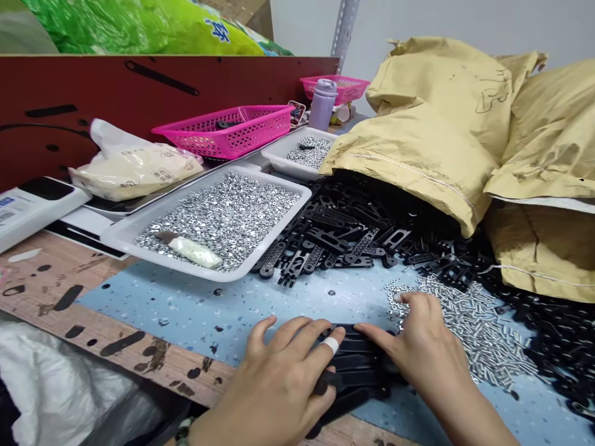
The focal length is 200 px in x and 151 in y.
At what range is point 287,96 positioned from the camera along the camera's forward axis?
70.1cm

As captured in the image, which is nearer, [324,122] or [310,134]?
[310,134]

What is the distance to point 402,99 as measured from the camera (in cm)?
39.1

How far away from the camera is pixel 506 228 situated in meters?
0.33

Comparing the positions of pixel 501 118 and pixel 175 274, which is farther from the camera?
pixel 501 118

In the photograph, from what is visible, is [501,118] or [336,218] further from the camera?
[501,118]

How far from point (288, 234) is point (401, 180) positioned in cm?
21.4

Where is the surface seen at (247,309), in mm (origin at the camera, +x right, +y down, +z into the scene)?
(-62, 152, 272)

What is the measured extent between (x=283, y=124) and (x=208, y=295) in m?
0.49

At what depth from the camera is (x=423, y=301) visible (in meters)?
0.21

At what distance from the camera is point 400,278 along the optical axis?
0.31 m

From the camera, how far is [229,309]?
0.892ft

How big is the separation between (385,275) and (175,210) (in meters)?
0.36

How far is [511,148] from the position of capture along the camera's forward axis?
310mm

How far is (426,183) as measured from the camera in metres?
0.27

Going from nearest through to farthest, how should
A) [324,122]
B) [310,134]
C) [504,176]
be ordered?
1. [504,176]
2. [310,134]
3. [324,122]

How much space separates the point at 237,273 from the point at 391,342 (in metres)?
0.20

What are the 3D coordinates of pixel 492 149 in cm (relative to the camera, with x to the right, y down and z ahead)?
(45.5, -23.0, 38.5)

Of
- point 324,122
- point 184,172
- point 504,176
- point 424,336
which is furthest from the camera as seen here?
point 324,122

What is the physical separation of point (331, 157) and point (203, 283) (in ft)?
1.14

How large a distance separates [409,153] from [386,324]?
1.139 feet

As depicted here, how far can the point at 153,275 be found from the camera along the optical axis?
30.1cm

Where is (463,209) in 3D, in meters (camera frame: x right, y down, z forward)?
(0.265, -0.029, 0.271)
